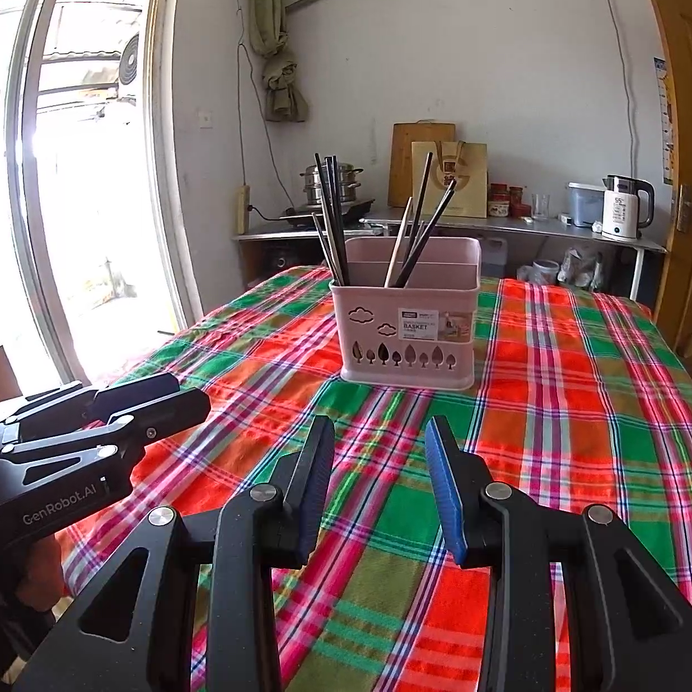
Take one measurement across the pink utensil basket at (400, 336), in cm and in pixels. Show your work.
Real size ≈ 13.9 cm
Edges: (334, 306), (475, 314)
Size in pixels = sqrt((475 - 334)^2 + (314 - 306)^2) = 141 px
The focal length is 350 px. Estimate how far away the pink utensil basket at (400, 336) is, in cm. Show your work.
Distance from the camera = focal length * real size / size in pixels = 350 * 13.9 / 141 = 34.5 cm
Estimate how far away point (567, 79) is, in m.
1.08
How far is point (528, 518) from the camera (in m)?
0.07
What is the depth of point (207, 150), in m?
1.22
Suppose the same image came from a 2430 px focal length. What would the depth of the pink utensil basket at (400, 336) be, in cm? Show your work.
Distance from the camera = focal length * real size / size in pixels = 2430 * 13.9 / 141 = 239.6 cm
